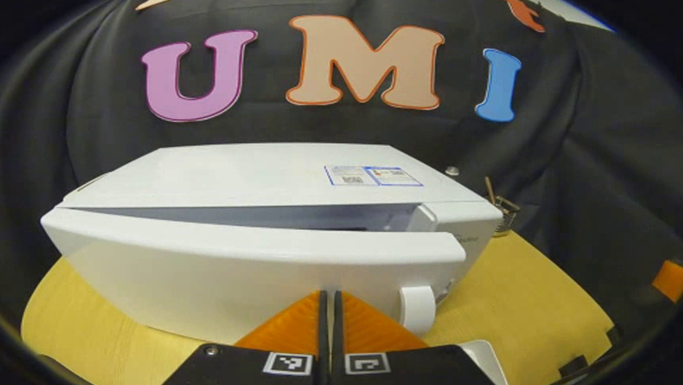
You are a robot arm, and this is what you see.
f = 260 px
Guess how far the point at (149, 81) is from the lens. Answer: Roughly 0.430 meters.
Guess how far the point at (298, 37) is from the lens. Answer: Roughly 0.453 meters.
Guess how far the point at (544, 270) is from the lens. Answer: Roughly 0.451 meters.
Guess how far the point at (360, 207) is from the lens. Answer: Roughly 0.193 meters.
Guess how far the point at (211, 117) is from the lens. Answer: Roughly 0.506 meters.
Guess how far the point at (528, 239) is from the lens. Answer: Roughly 0.650 meters.
